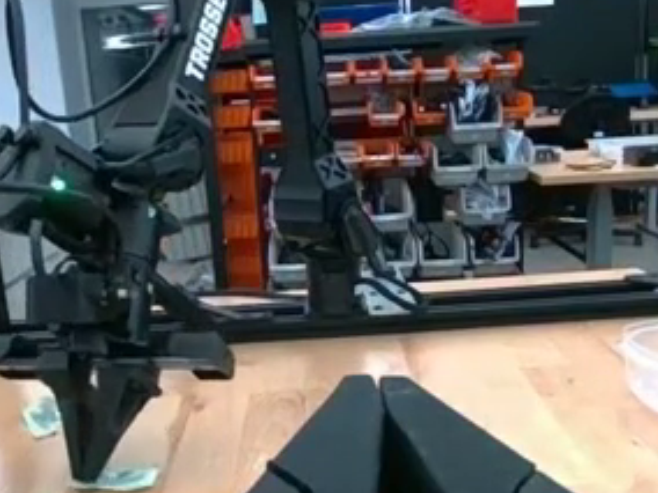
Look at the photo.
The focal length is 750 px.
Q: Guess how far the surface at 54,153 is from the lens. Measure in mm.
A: ~491 mm.
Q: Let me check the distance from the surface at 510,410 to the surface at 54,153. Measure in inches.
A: ~14.9 in.
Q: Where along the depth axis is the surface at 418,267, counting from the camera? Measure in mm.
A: ~2264 mm.
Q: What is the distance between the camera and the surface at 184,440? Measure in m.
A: ~0.550 m.
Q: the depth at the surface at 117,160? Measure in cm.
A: ~53.7 cm.
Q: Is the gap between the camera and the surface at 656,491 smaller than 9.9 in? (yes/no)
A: No.
